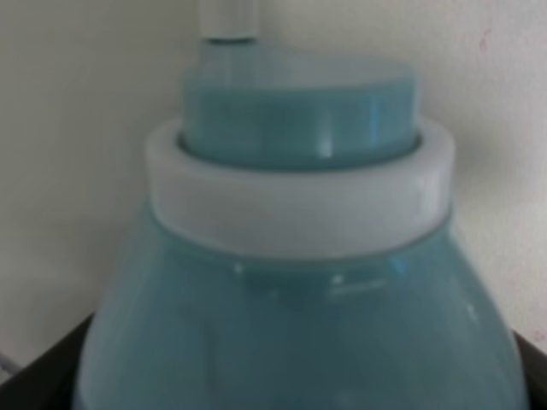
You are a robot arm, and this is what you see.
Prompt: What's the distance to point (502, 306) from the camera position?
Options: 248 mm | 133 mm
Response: 133 mm

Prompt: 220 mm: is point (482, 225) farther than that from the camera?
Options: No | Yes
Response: No

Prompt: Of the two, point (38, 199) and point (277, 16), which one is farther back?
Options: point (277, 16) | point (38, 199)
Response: point (38, 199)

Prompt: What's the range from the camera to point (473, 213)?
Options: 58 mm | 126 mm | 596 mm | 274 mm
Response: 126 mm

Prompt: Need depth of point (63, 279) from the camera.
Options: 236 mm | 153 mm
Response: 153 mm

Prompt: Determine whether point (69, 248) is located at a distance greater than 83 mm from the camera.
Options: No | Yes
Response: Yes

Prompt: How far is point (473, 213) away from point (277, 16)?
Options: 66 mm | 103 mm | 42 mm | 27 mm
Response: 66 mm

